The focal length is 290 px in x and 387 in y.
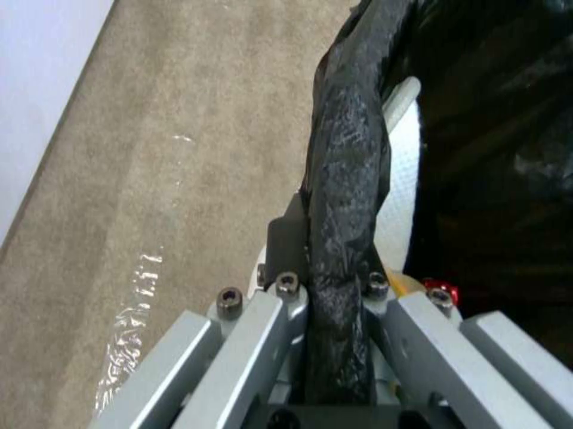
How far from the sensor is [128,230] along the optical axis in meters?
0.51

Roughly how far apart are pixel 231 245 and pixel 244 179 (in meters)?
0.11

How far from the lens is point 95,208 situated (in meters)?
0.52

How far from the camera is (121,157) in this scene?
0.56 m

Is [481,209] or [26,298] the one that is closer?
[481,209]

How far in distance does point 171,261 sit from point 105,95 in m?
0.32

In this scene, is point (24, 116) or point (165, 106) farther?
point (165, 106)

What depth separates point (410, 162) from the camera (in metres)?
0.18

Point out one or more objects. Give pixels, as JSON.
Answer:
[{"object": "crinkled black liner", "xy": [346, 179]}]

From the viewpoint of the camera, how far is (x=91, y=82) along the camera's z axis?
60.5cm

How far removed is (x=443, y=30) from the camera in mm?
152

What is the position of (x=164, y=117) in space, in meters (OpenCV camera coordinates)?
(-0.254, -0.151, 0.609)

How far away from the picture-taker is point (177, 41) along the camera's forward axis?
68.8 centimetres

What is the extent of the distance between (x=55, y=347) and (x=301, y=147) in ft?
1.66

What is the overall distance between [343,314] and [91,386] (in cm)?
47.6

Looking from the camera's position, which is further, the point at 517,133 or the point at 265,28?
the point at 265,28

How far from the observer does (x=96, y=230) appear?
1.646 feet

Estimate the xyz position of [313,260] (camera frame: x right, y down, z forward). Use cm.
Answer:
(1.0, 1.2, 10.4)
